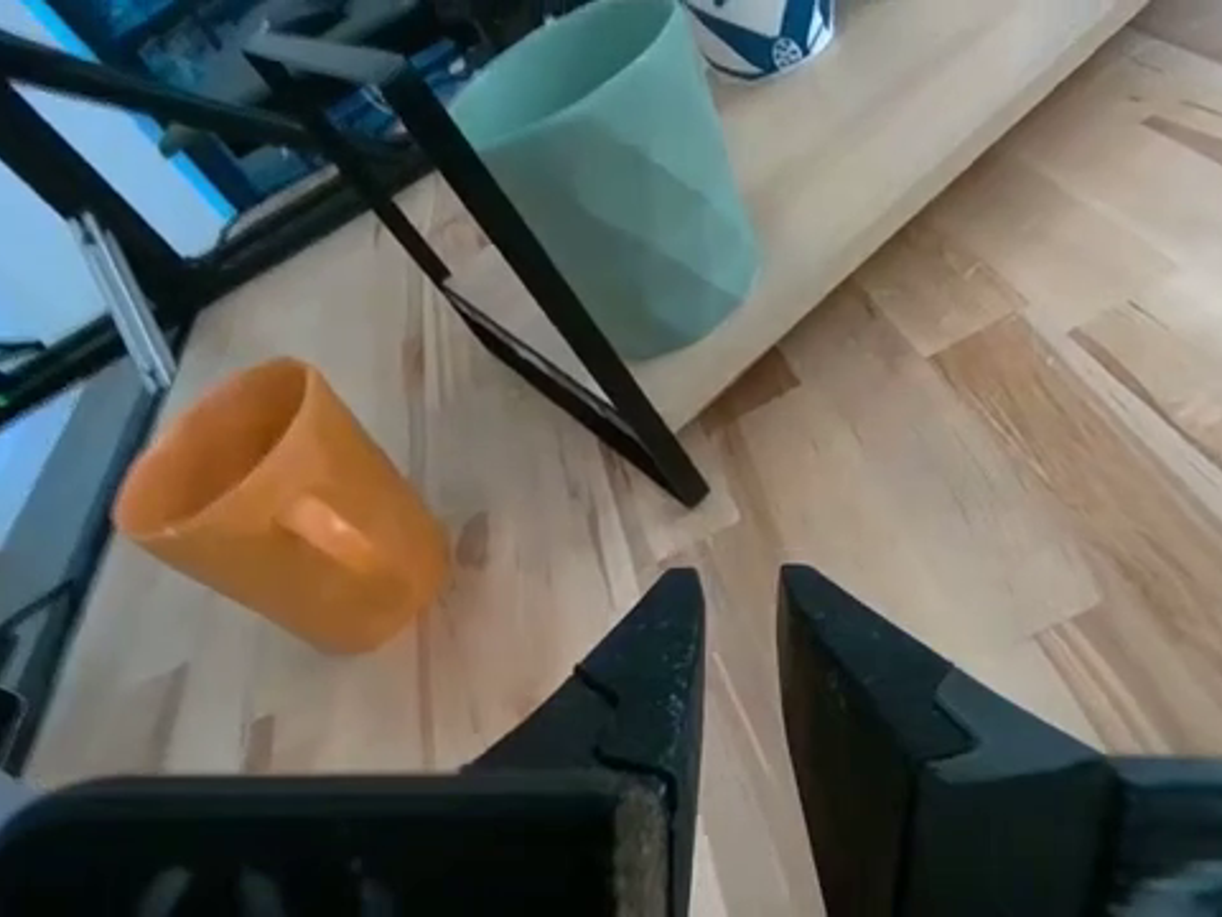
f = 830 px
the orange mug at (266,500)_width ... 7.6 centimetres.
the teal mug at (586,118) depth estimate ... 23.3 centimetres.
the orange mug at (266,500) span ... 12.0 centimetres.
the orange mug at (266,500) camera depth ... 27.3 centimetres.
